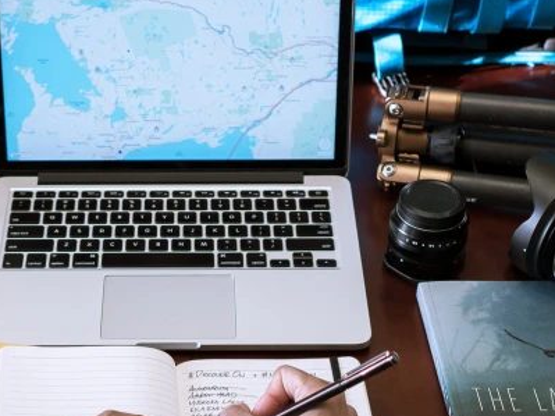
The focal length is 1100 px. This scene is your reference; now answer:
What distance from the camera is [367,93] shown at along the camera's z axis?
133 centimetres

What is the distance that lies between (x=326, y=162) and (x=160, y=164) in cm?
17

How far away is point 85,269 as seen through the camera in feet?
3.44

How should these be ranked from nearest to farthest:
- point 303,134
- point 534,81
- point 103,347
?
1. point 103,347
2. point 303,134
3. point 534,81

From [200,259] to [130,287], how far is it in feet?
0.25

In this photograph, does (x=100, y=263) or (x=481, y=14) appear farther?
(x=481, y=14)

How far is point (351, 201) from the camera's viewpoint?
1138 millimetres

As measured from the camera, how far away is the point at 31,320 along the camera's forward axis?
0.99 meters

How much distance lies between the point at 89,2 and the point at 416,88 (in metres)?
0.36

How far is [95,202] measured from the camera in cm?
111

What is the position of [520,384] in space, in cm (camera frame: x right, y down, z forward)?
(21, 15, 98)

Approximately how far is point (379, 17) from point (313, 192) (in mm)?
274

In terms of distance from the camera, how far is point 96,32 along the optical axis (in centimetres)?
108

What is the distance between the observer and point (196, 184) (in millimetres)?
1138

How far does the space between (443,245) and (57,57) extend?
1.37 feet

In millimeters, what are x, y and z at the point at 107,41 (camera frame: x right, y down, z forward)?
(-169, -167, 1083)

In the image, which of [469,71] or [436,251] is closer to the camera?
[436,251]

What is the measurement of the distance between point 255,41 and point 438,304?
31cm

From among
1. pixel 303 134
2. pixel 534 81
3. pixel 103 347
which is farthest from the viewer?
pixel 534 81

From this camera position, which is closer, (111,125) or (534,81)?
(111,125)

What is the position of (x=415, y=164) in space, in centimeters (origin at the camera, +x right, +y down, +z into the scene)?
(14, -5, 117)

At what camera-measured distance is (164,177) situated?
1.13 m

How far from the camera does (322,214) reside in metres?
1.11
